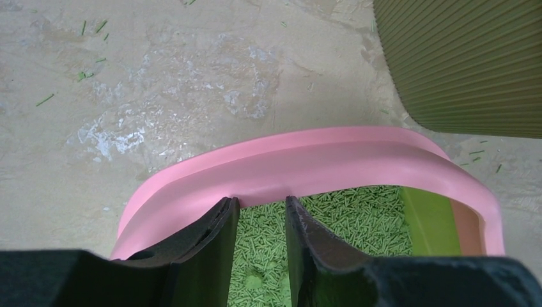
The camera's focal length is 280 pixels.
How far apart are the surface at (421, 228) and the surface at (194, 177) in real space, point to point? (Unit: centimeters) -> Roughly 22.4 cm.
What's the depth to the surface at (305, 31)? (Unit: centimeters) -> That's 28.7 cm.
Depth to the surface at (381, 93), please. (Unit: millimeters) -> It's roughly 294 mm from the lens.
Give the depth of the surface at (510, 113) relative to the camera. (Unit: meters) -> The surface at (510, 113) sits about 0.175 m away.
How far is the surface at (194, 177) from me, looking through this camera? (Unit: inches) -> About 6.8 in from the camera.
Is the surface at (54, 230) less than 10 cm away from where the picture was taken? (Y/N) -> N.
